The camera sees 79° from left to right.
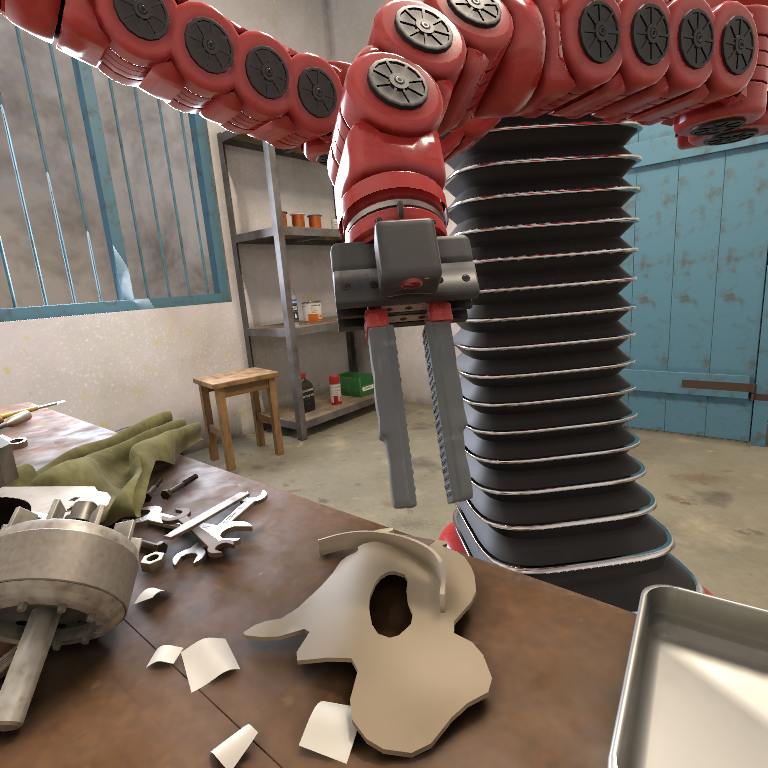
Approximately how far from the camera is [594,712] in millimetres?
180

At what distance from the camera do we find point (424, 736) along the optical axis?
0.17m

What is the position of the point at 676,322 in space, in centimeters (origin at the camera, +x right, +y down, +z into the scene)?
(130.5, -27.4, 207.6)

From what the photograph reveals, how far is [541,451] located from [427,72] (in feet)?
2.23

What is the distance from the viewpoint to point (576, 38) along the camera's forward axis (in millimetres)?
361

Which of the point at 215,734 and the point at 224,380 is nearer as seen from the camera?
the point at 215,734

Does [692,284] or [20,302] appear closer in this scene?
[692,284]

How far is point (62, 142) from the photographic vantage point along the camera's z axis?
11.367 ft

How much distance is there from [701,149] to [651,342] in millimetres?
805

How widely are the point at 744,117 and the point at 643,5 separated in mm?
198

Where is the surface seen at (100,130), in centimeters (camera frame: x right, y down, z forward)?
(-122.2, -109.2, 200.5)

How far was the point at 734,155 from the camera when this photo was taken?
72.26 inches

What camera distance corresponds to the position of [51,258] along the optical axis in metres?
3.47

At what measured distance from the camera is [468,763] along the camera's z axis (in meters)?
0.17

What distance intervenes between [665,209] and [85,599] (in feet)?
7.91

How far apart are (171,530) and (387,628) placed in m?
0.20

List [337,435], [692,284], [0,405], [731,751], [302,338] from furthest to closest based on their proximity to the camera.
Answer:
1. [302,338]
2. [337,435]
3. [692,284]
4. [0,405]
5. [731,751]

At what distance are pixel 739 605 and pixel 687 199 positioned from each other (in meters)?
2.27

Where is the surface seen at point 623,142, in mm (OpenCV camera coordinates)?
(409, -413, 795)

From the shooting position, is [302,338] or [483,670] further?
[302,338]

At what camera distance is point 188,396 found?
93.93 inches

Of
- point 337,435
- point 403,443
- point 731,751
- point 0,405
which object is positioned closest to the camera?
point 731,751

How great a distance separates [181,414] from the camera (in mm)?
2364
